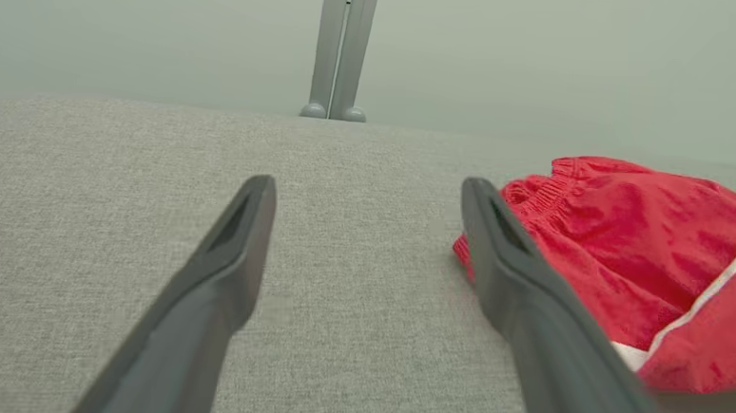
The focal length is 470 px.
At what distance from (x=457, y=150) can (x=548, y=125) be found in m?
0.474

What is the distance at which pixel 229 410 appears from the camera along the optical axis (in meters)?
0.192

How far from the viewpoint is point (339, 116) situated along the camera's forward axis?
29.42 inches

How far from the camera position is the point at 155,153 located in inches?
12.45

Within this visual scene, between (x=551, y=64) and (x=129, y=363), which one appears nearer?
(x=129, y=363)

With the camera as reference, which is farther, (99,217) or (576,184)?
(576,184)

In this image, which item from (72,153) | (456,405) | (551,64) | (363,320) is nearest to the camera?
(456,405)

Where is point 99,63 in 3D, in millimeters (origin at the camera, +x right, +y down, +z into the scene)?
(-384, -205, 631)

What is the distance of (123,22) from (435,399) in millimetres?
631

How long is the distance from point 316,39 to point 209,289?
2.111ft

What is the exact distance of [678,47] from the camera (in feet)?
2.512

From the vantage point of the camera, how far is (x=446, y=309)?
10.11 inches

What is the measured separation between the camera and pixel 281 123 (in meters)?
0.402

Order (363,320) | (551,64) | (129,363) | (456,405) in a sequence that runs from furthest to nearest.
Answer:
(551,64), (363,320), (456,405), (129,363)

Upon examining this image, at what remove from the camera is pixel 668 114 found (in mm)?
847

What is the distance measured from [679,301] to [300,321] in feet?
0.671

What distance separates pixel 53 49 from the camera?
0.609 m

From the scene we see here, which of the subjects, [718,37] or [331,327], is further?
[718,37]

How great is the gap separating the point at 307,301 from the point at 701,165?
20.76 inches

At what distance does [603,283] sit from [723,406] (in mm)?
82

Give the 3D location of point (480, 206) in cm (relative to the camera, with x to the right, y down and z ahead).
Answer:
(2.3, 0.0, 9.6)

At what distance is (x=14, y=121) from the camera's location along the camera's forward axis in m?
0.323

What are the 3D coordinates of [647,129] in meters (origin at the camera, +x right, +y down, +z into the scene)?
(0.517, -0.144, 0.862)
